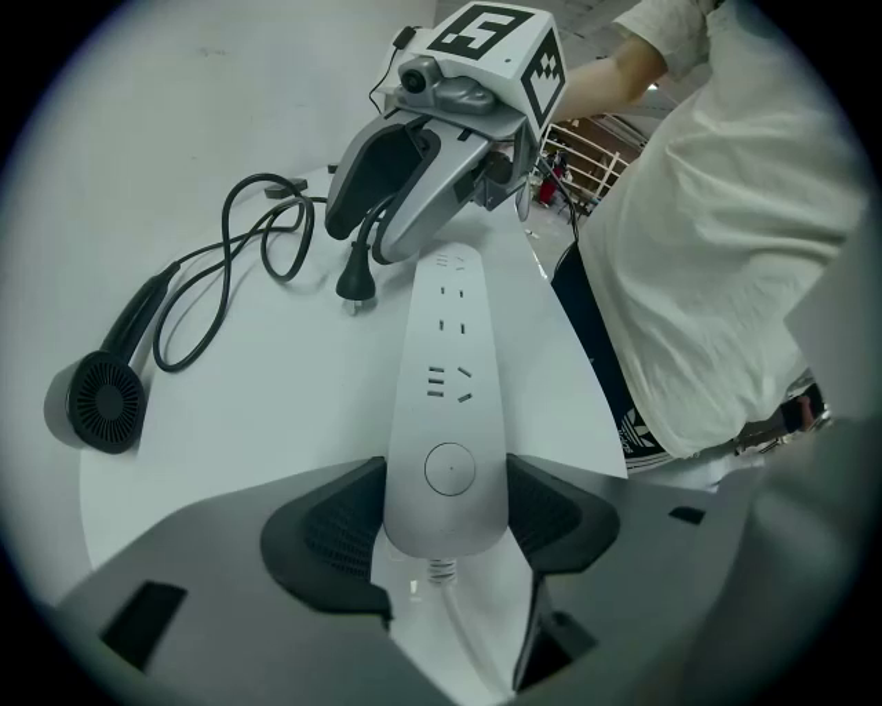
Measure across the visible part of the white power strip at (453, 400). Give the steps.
Physical span: about 5.1 cm
Edges: (396, 400), (500, 400)
Apparent span = 500 - 396 = 104 px
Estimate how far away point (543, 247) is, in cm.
194.7
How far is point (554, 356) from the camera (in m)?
0.162
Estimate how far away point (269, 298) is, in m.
0.146
